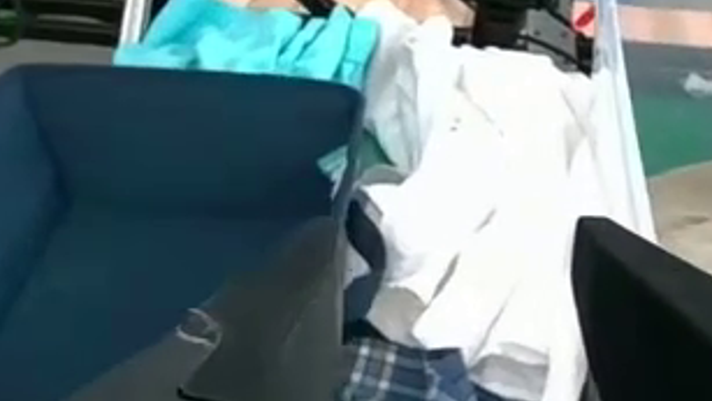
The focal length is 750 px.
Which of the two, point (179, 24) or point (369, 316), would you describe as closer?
point (369, 316)

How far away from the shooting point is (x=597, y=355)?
0.319 feet

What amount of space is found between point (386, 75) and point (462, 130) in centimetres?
18.6

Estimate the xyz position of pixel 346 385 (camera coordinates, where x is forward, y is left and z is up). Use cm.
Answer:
(46.9, 0.4, -11.1)

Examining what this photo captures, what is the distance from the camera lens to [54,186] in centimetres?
63.1

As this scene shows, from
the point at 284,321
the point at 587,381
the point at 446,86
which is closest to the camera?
the point at 284,321

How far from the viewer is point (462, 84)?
2.100 ft

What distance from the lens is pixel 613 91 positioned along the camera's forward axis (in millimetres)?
338

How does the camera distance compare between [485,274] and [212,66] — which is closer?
[485,274]

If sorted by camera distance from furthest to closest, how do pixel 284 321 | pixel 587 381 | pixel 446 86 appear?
pixel 446 86
pixel 587 381
pixel 284 321

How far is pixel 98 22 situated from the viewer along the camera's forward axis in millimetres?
880

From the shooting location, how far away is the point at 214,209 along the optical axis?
62.8 cm

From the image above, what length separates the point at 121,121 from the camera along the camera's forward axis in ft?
1.954

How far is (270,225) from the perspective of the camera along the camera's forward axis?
0.620m

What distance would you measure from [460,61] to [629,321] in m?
0.603

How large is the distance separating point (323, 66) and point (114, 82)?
190 mm

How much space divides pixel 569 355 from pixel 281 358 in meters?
0.411

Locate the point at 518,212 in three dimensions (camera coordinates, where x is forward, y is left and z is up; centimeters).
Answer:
(52.2, -11.4, -0.7)

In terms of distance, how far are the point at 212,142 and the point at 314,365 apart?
20.62 inches

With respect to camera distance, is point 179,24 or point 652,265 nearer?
point 652,265

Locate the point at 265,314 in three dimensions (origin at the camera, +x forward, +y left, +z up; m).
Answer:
(0.076, 0.009, -0.011)

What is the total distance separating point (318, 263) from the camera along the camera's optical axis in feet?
0.292

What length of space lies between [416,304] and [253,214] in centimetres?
19.5
